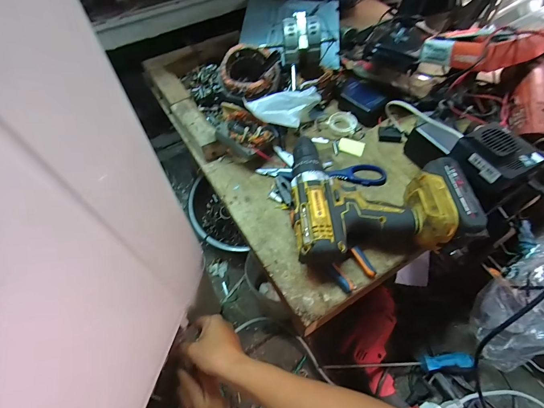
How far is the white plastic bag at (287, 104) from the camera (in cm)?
47.8
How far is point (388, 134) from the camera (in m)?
0.48
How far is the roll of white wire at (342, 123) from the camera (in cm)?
50.9
